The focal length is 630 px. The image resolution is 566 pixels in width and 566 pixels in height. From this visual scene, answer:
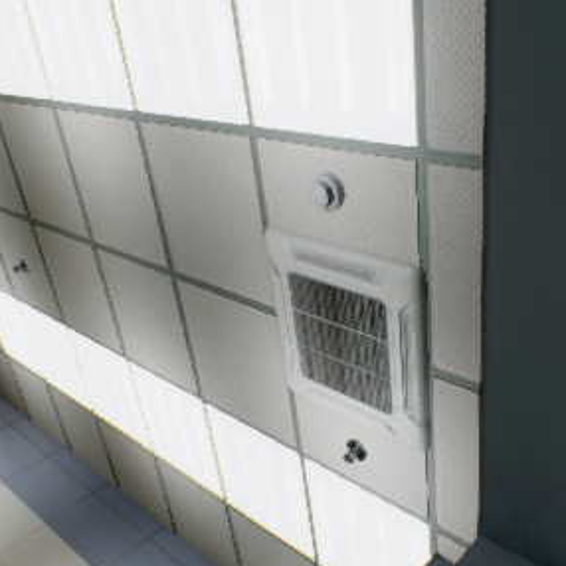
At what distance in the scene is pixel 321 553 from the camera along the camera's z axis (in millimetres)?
4282

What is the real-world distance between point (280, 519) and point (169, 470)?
1496mm

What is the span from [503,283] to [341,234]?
204cm

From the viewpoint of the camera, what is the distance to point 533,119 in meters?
0.79

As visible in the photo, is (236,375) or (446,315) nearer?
(446,315)

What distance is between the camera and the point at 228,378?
427 centimetres

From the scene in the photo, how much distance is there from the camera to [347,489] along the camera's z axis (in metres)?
3.74

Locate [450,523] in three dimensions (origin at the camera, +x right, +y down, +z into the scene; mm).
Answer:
(878, 1251, 3157)

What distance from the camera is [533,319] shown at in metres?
0.90

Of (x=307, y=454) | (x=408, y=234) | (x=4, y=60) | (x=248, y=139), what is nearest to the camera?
(x=408, y=234)

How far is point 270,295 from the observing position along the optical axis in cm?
356

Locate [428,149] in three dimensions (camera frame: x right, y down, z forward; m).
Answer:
(0.58, -0.52, 2.42)

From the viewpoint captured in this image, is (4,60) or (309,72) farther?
(4,60)

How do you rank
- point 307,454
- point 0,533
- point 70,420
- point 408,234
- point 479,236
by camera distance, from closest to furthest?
1. point 479,236
2. point 408,234
3. point 307,454
4. point 0,533
5. point 70,420

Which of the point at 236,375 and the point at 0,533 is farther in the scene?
the point at 0,533

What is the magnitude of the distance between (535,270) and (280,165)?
2.31 m

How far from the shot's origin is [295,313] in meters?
3.35

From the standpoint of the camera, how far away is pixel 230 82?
123 inches

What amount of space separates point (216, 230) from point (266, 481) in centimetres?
187

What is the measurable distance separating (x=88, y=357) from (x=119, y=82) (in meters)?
2.94

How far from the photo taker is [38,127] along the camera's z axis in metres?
4.85

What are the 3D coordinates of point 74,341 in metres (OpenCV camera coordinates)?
(-1.84, 0.54, 6.09)

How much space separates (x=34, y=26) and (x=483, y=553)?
14.0ft
